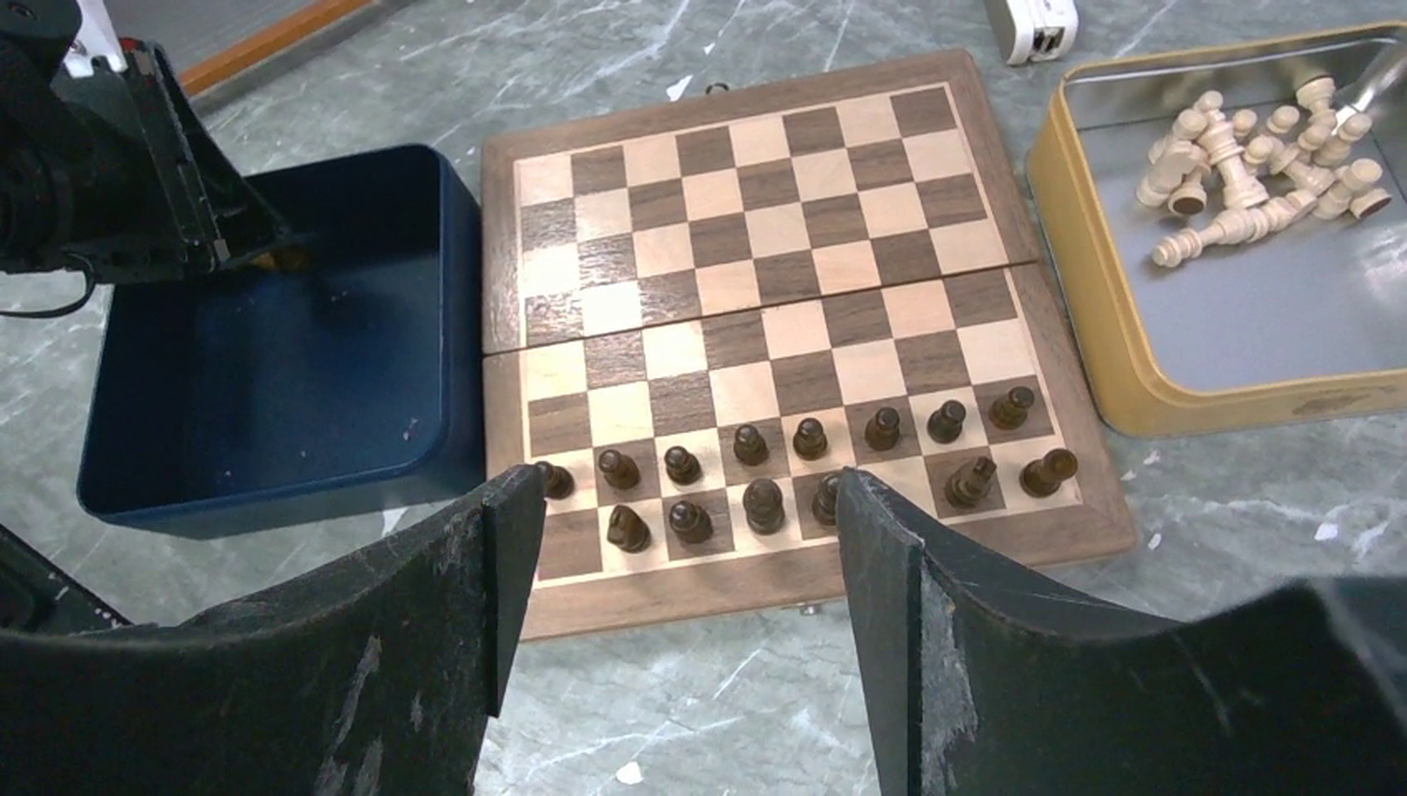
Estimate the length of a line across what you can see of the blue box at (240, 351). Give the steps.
Actual span ≈ 19.2 cm
Edges: (98, 373), (478, 315)
Span in the image = √((478 − 98)² + (373 − 315)²) = 384 px
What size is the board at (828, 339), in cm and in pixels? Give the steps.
Actual span ≈ 28.5 cm
Edges: (487, 401), (1052, 299)
Span in the image = √((1052 − 487)² + (401 − 299)²) = 574 px
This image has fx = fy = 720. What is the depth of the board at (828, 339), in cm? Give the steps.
Depth = focal length × actual span ÷ span in the image = 720 × 28.5 ÷ 574 = 35.7 cm
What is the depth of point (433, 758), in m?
0.095
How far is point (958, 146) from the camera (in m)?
0.387
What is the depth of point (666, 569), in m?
0.327
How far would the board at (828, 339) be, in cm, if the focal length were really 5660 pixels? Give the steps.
Depth = focal length × actual span ÷ span in the image = 5660 × 28.5 ÷ 574 = 281.0 cm
